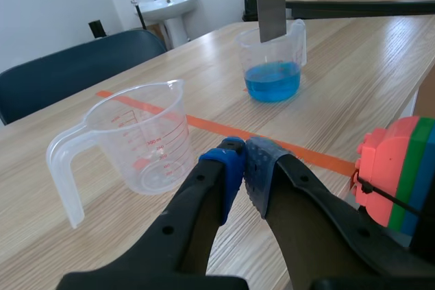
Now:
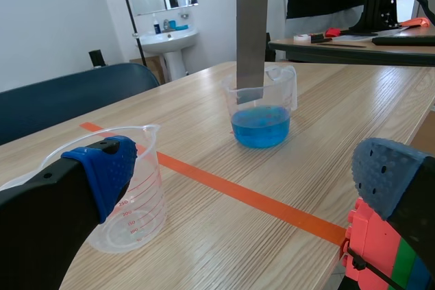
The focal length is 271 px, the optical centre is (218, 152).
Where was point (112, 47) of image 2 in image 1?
[110, 17]
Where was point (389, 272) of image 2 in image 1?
[393, 193]
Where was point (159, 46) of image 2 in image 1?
[159, 13]
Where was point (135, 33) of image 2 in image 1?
[133, 0]
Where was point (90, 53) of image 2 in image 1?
[90, 24]
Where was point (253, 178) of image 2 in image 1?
[268, 128]
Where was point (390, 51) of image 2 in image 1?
[401, 0]
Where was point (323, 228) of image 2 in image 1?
[335, 164]
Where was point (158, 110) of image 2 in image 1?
[170, 74]
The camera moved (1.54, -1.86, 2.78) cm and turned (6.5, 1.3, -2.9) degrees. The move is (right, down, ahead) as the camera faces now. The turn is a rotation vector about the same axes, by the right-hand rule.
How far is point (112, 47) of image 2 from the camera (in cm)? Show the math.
Match in image 1: (110, 17)
Lens distortion: small
Corrected for the turn = (110, 17) rotated by (-6.5, -1.3, 2.9) degrees = (114, 47)
Shift in x = 114 - 112 = 2 px, too small to triangulate
Depth ≈ 236.9 cm
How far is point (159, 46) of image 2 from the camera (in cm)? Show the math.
Match in image 1: (159, 13)
Lens distortion: small
Corrected for the turn = (159, 13) rotated by (-6.5, -1.3, 2.9) degrees = (162, 47)
Shift in x = 162 - 159 = 3 px, too small to triangulate
Depth ≈ 235.5 cm
